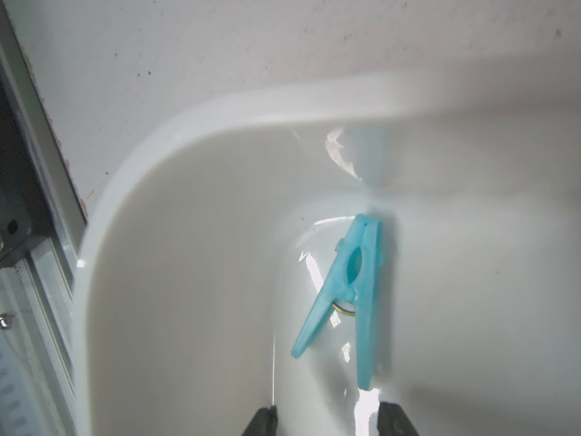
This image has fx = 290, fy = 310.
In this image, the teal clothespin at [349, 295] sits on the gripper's right.
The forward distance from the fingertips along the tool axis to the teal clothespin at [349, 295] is 0.022 metres.
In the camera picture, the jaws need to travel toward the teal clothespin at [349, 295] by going up.
